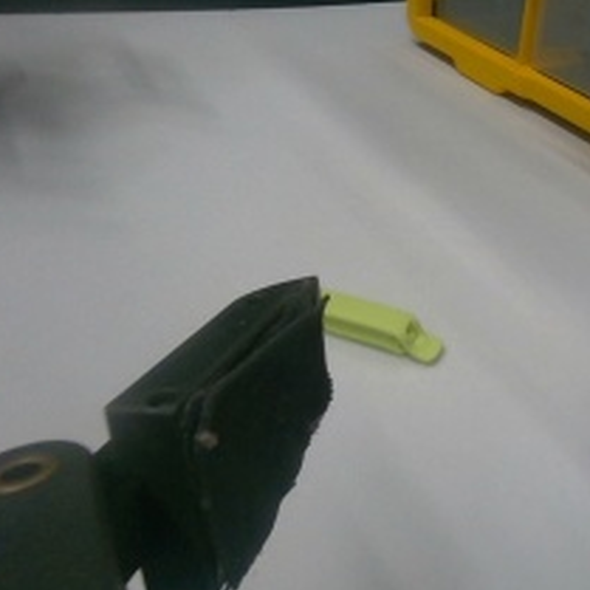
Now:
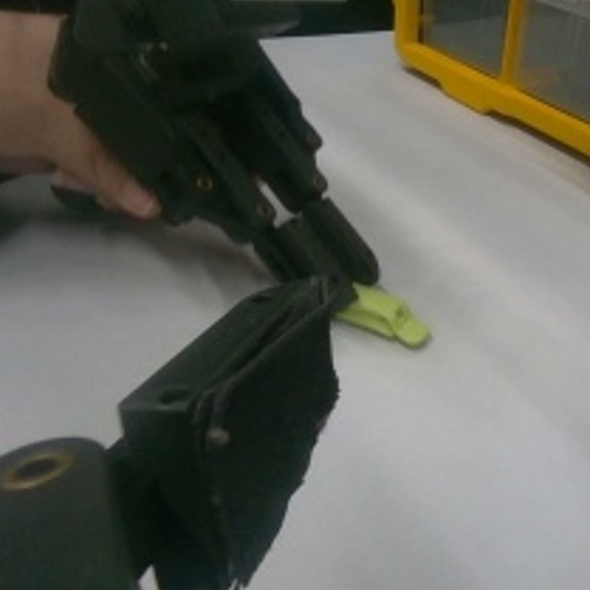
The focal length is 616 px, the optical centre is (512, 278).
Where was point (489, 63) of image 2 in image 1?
[506, 41]
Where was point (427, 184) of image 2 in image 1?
[437, 174]
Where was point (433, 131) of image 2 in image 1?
[444, 113]
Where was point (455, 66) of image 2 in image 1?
[470, 42]
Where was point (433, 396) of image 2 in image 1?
[436, 420]
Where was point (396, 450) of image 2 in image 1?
[394, 483]
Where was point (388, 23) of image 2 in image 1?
out of view
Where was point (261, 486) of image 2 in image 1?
on the gripper
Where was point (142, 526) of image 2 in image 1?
on the gripper
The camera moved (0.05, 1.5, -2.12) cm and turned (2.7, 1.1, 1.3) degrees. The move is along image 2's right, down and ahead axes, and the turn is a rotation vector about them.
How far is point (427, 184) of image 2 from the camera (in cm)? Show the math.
Same point in image 1: (437, 174)
Lens distortion: small
Without the rotation = (437, 174) rotated by (-2.7, -1.1, -1.3) degrees = (424, 205)
Parallax in y = 205 - 184 = 21 px
Pixels from centre = 205 - 278 = -73 px
Depth = (focal length × move down - pixels from centre × move ahead) / parallax = (616 × 1.5 - (-73) × (-2.12)) / 21 = (924 - 154.76) / 21 = 769.24 / 21 = 36.6 cm
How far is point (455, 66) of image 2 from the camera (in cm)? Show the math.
Same point in image 1: (470, 42)
Lens distortion: small
Without the rotation = (470, 42) rotated by (-2.7, -1.1, -1.3) degrees = (454, 76)
Parallax in y = 76 - 66 = 10 px
Pixels from centre = 76 - 278 = -202 px
Depth = (focal length × move down - pixels from centre × move ahead) / parallax = (616 × 1.5 - (-202) × (-2.12)) / 10 = (924 - 428.24) / 10 = 495.76 / 10 = 49.6 cm
